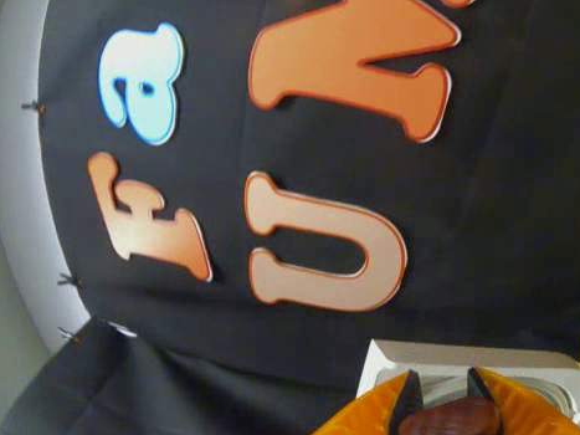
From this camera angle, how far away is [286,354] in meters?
0.907

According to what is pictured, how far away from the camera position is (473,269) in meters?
0.628

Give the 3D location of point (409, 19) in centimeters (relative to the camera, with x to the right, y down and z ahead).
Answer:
(14.1, -30.6, 45.5)

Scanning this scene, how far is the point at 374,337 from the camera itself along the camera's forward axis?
2.642 feet

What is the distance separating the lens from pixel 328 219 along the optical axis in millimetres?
675

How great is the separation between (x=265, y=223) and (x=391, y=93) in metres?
0.347

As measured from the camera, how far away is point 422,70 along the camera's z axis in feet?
1.594

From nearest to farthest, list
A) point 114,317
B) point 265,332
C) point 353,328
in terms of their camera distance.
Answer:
1. point 353,328
2. point 265,332
3. point 114,317

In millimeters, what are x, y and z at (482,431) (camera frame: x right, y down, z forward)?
(40, 60, 73)

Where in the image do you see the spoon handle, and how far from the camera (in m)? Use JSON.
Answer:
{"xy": [450, 423], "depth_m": 0.081}

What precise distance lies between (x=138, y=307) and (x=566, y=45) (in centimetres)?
118.0

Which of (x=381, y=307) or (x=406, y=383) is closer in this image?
(x=406, y=383)

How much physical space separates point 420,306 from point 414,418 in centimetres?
67.7

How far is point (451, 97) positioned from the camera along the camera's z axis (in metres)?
0.492

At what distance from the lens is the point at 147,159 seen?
0.766 m

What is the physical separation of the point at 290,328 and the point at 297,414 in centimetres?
24.4

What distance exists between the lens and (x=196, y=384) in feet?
3.071

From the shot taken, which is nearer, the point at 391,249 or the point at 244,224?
the point at 391,249
